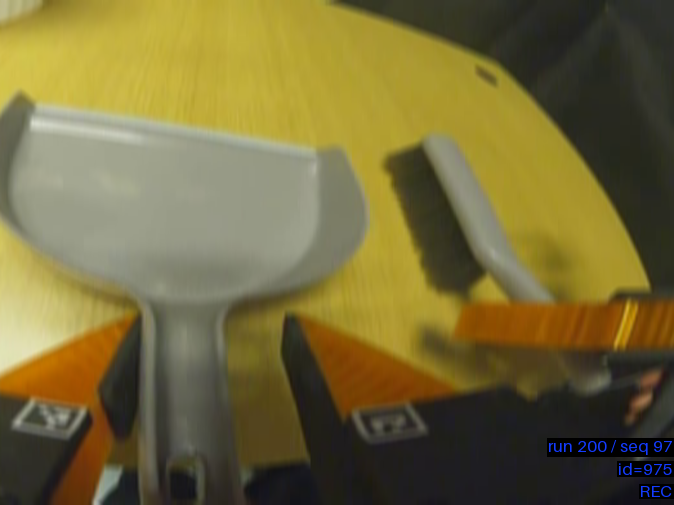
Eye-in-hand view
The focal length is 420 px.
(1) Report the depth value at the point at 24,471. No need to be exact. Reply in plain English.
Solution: The camera sees the point at 24,471 at a depth of 0.05 m.
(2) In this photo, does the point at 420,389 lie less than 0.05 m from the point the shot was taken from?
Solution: nope
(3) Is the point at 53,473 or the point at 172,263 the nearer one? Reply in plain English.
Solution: Between the point at 53,473 and the point at 172,263, the lens is nearest to the point at 53,473.
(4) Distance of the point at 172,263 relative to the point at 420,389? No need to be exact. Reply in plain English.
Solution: The distance of the point at 420,389 from the point at 172,263 is about 0.12 m.
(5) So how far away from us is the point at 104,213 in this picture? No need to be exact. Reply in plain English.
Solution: The camera sees the point at 104,213 at a depth of 0.16 m.
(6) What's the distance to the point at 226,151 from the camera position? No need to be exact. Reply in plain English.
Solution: The point at 226,151 is at a depth of 0.21 m.
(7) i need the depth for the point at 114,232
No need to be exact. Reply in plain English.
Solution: The photo places the point at 114,232 at a depth of 0.16 m.
